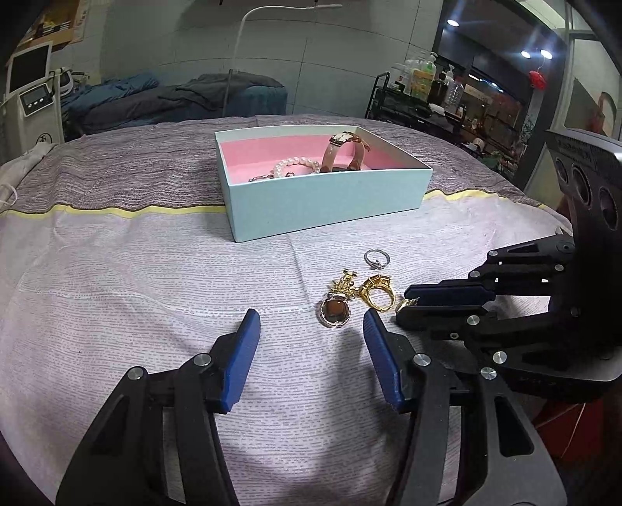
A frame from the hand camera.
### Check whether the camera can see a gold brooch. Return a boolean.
True

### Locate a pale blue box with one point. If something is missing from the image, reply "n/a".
(325, 198)

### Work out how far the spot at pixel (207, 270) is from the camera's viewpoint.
Approx. 146 millimeters.

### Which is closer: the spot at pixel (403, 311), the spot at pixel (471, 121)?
The spot at pixel (403, 311).

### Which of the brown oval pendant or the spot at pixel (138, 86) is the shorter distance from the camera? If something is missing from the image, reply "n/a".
The brown oval pendant.

